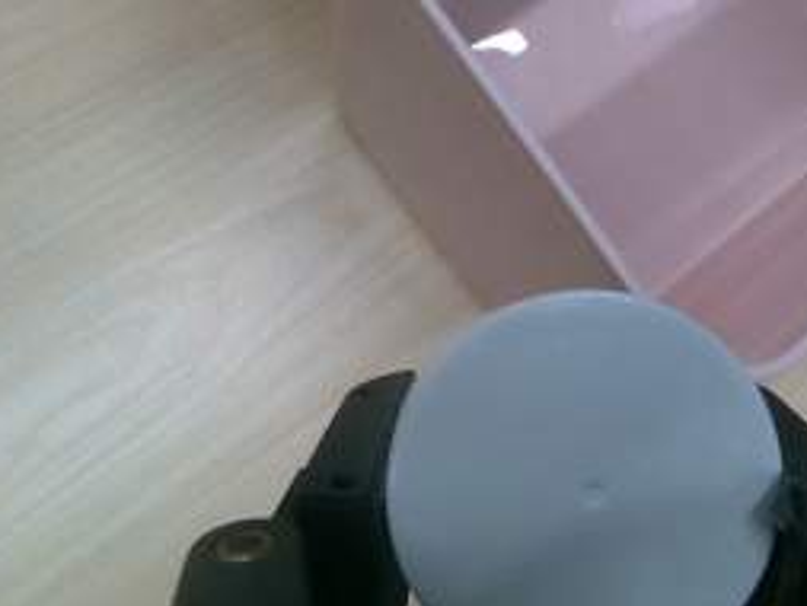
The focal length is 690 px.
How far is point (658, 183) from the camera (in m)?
0.289
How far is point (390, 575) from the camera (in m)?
0.080
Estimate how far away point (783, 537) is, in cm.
7.7
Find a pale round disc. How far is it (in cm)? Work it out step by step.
Position in the image: (585, 470)
Opposite edges: (387, 491), (773, 491)
Apparent size = 773 - 387 = 386 px
Actual size ≈ 4.3 cm
Depth = focal length × actual size / apparent size = 690 × 4.3 / 386 = 7.7 cm
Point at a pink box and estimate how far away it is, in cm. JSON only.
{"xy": [706, 154], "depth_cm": 29.4}
